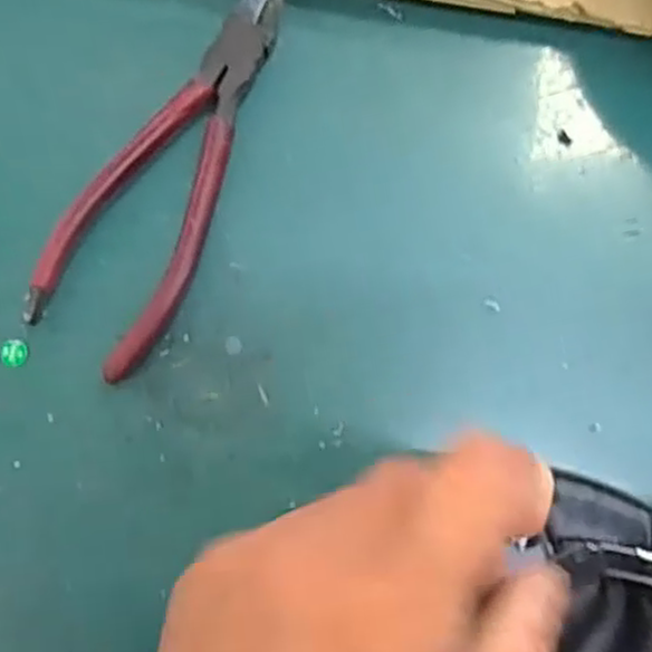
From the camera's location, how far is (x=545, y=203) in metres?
0.302

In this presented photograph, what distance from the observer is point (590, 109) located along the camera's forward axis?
11.99 inches

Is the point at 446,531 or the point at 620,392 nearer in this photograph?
the point at 446,531

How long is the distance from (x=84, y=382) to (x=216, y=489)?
0.205ft

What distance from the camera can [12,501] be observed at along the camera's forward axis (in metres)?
0.282

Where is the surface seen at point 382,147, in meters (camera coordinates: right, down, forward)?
(0.021, -0.066, 0.306)

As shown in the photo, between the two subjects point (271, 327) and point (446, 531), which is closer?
point (446, 531)

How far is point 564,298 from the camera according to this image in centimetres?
29.6

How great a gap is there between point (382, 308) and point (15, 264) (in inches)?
5.45

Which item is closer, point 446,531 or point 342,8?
point 446,531

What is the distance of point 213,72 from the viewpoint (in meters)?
0.299

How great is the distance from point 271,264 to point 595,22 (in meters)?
0.146

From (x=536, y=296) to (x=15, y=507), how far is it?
20.4 cm

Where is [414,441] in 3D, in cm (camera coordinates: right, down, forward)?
(3.2, 4.2, 28.9)

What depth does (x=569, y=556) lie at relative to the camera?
0.226m

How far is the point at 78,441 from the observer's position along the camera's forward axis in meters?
0.286

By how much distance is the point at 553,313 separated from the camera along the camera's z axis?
0.296 metres

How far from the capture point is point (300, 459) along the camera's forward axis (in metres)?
0.286

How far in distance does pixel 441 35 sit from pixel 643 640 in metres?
0.217

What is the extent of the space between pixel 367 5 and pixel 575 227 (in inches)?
4.47

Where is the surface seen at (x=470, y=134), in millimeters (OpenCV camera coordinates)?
(53, -71, 306)
